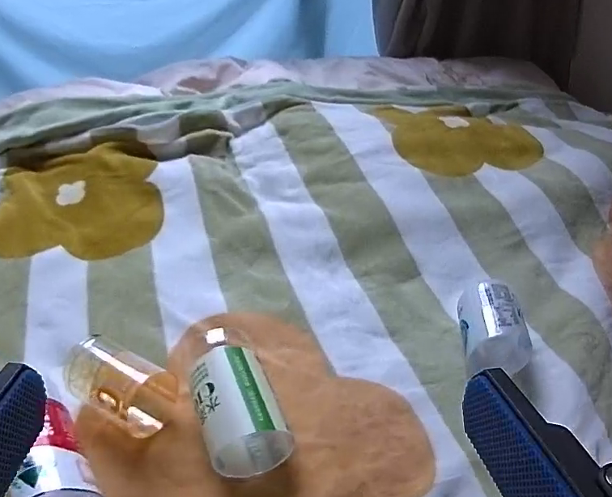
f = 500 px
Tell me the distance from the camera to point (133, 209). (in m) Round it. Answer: From where the picture was taken, point (133, 209) is about 0.57 m away.
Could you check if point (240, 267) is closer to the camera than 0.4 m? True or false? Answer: false
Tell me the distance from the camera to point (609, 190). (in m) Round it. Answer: The camera's distance to point (609, 190) comes out to 0.60 m.
